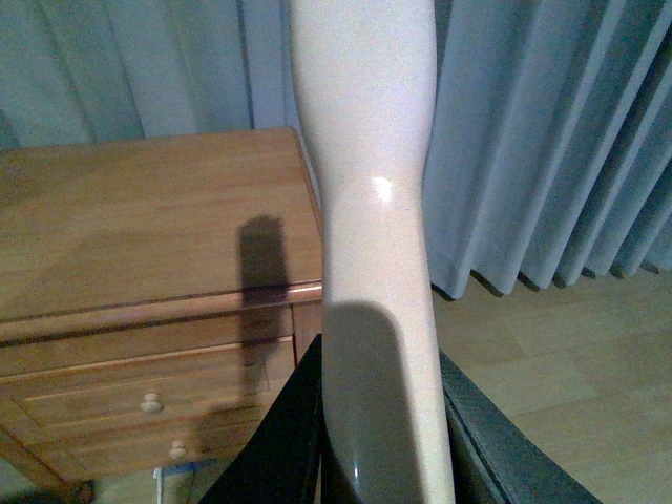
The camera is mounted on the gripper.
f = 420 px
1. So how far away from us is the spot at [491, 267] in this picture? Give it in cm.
107.0 centimetres
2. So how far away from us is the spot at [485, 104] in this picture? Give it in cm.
78.1 centimetres
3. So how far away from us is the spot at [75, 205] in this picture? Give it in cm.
54.9 centimetres
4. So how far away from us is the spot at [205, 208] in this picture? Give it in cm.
54.3 centimetres
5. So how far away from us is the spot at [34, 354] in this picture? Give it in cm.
44.1 centimetres
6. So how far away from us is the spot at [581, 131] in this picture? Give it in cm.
82.3 centimetres
